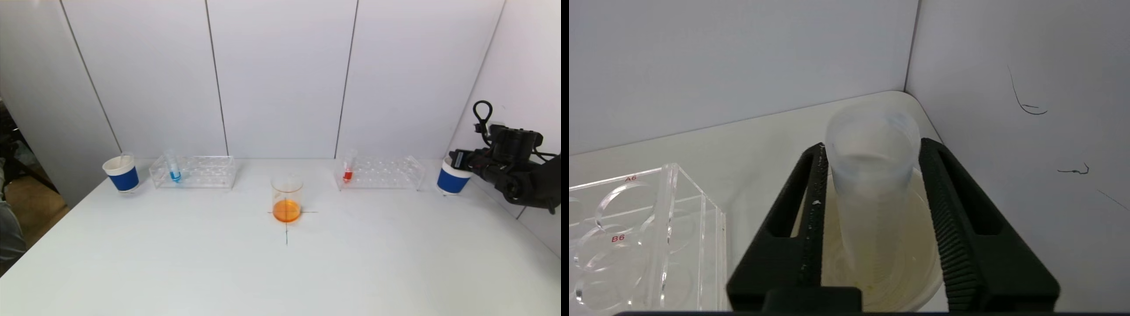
point (721, 137) camera depth = 27.6 centimetres.
closer one (point (770, 39), point (1034, 22)) = Point (1034, 22).
point (647, 69) depth from viewpoint = 21.9 centimetres.
point (779, 98) depth value = 27.6 centimetres.
measured depth of point (943, 119) = 25.1 centimetres.
viewer distance to point (1074, 125) = 12.9 centimetres.
